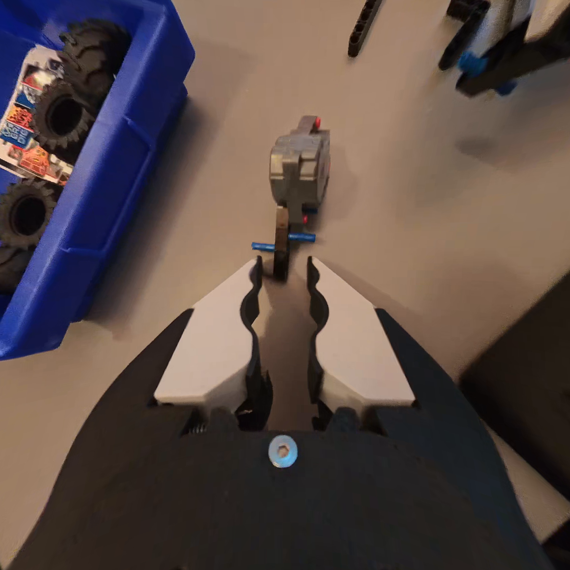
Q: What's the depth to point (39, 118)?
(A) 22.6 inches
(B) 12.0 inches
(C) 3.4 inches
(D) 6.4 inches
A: D
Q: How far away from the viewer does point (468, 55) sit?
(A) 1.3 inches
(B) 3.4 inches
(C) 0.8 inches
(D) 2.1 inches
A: B
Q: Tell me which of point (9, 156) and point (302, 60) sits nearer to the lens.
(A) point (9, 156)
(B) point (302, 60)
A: B
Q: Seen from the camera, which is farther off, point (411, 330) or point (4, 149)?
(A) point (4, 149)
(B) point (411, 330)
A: A
